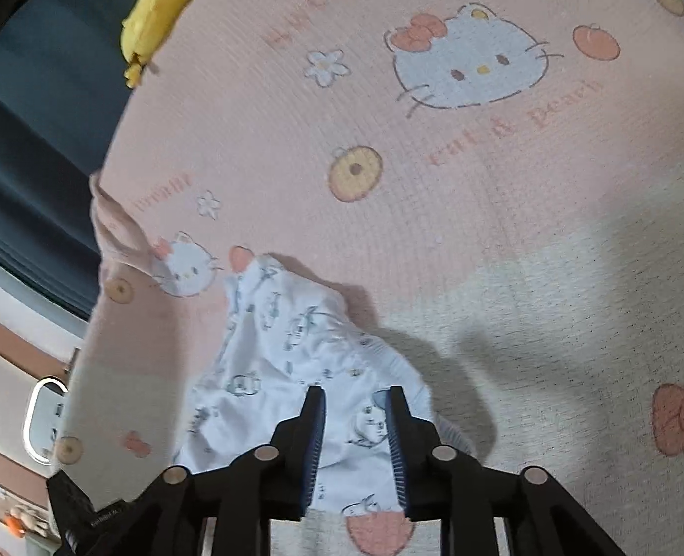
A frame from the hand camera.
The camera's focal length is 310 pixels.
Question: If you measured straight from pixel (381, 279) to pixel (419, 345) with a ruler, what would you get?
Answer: 8 cm

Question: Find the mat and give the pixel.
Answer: (115, 229)

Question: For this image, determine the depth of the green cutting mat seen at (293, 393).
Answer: not in view

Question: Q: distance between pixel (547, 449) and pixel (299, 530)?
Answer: 20 cm

